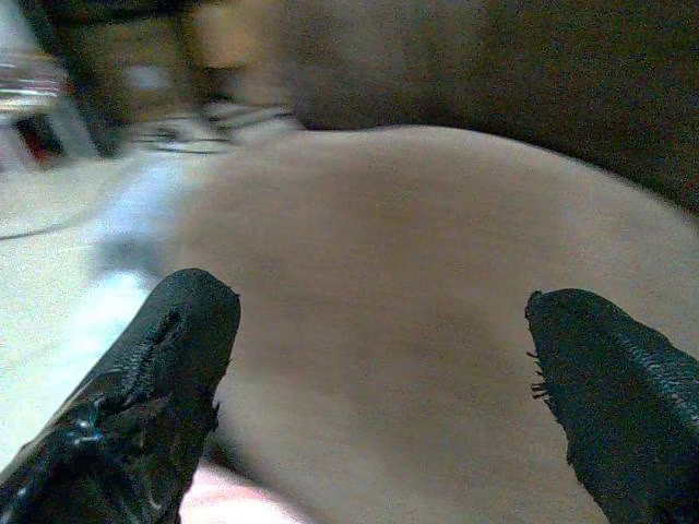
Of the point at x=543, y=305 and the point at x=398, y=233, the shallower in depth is the point at x=543, y=305.
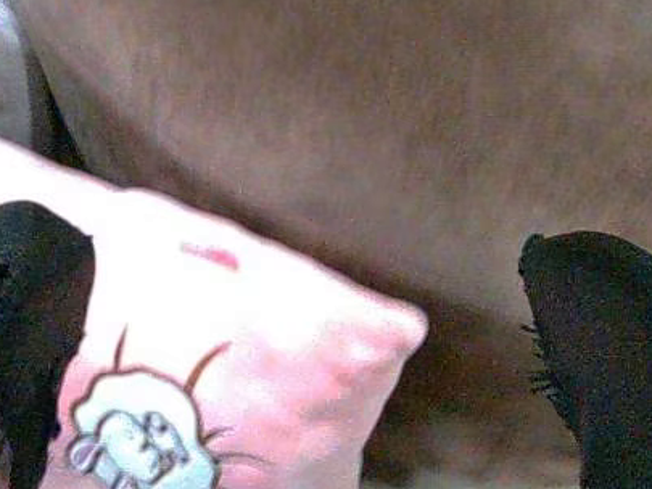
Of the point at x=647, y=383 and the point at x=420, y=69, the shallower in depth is the point at x=647, y=383.
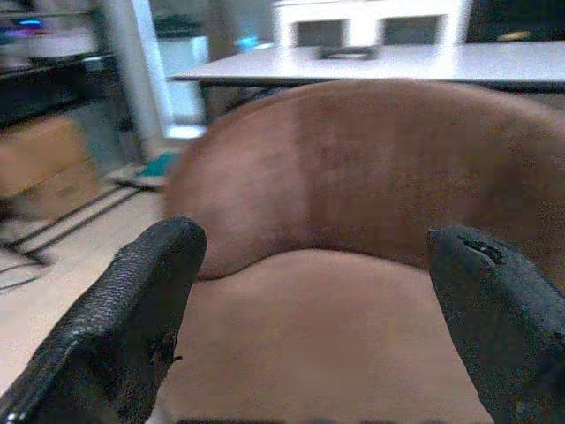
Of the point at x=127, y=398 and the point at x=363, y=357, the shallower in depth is the point at x=127, y=398.
